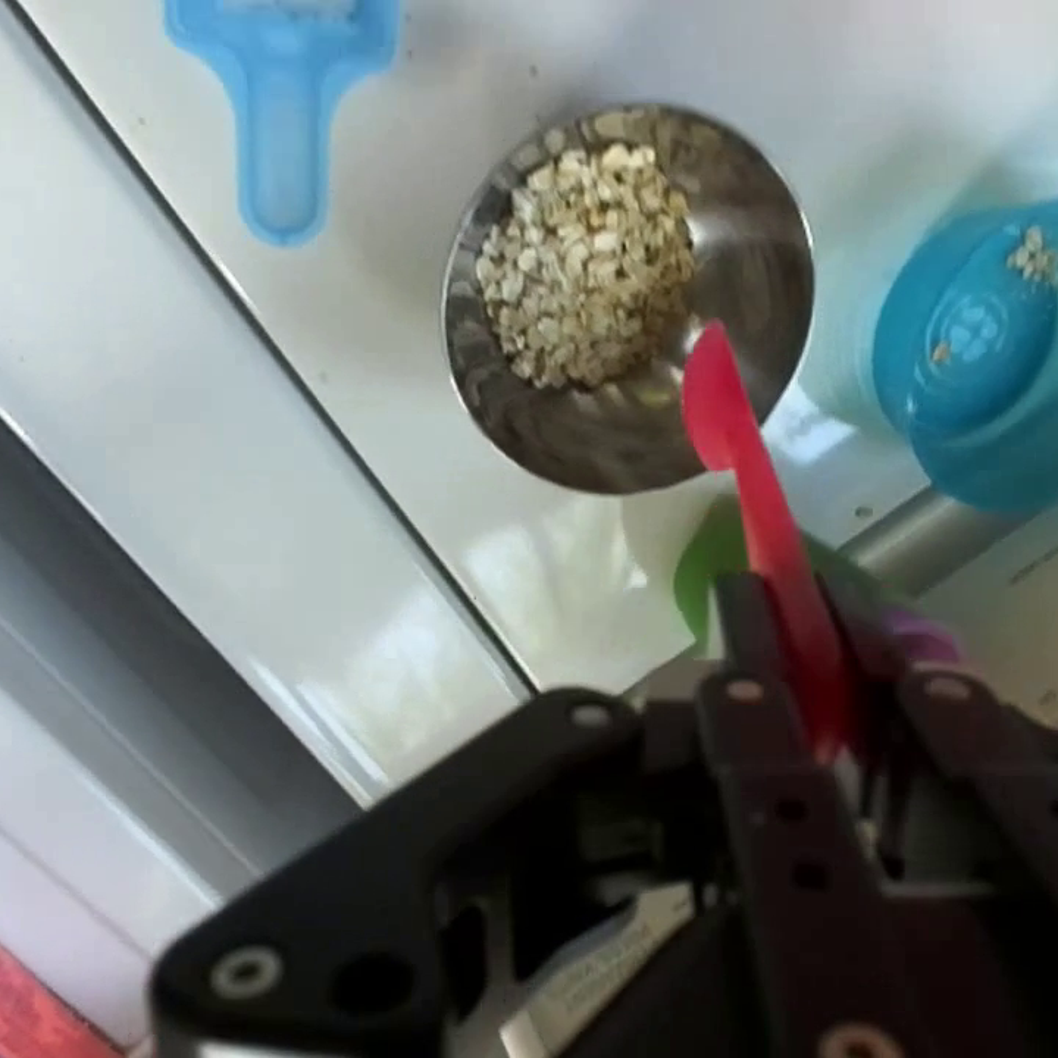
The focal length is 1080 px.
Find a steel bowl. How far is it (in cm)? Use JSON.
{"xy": [598, 438], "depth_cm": 37.4}
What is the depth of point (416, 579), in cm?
42.2
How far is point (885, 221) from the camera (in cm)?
41.1
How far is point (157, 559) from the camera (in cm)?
38.7
